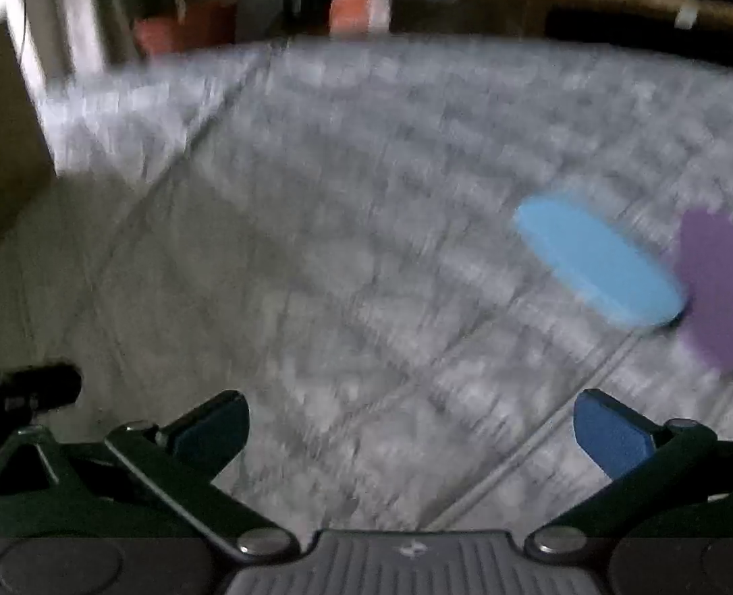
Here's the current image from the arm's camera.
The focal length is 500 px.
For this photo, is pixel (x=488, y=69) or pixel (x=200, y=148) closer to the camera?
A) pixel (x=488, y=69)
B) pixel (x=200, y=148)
B

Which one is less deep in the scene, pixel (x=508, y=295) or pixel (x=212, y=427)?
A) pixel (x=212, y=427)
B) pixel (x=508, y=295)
A

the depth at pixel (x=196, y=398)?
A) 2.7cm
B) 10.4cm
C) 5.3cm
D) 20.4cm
D

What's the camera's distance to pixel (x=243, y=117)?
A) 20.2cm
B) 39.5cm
B

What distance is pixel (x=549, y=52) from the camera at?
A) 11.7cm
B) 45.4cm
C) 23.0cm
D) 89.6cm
B

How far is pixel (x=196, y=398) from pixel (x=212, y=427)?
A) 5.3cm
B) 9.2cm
B

